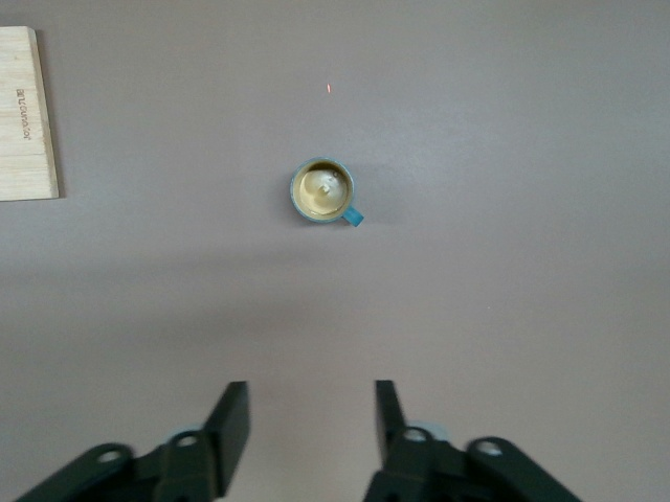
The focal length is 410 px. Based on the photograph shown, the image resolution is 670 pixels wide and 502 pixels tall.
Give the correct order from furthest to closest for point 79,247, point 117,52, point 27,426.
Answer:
point 27,426, point 79,247, point 117,52

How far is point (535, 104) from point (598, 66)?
10.3 centimetres

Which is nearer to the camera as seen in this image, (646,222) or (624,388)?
(646,222)

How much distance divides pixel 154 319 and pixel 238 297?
139 millimetres

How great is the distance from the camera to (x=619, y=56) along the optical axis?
581mm

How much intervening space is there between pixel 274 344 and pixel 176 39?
477 mm

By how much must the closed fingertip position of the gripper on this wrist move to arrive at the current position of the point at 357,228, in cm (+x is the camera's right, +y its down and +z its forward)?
(4.1, -9.7, 45.5)

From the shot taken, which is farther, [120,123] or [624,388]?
[624,388]

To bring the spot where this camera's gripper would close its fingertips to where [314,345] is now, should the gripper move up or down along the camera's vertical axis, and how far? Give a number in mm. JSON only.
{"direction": "down", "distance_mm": 88}

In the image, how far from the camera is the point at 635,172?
60.5cm

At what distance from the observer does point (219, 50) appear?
0.580 meters

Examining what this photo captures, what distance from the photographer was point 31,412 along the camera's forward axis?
0.661 metres

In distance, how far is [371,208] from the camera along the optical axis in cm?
61.4

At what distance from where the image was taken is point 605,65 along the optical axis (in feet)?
1.913

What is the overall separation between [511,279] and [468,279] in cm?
6.7

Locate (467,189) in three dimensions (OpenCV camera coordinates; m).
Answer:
(0.196, -0.095, 0.610)

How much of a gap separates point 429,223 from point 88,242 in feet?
1.724

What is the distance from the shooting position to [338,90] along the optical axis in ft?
1.931

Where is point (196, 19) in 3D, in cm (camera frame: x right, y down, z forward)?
(-20.2, -33.4, 57.4)

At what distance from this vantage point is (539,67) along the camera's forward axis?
0.584 metres

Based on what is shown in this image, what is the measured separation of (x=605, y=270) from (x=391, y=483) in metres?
0.676

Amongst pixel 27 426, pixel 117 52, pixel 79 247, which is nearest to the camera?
pixel 117 52

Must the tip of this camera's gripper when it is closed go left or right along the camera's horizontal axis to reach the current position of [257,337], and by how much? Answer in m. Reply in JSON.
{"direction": "left", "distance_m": 0.117}

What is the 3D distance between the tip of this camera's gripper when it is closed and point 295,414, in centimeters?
54.2

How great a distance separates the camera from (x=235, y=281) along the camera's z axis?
0.630 metres

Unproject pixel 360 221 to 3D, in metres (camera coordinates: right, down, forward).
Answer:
(0.033, -0.046, 0.591)
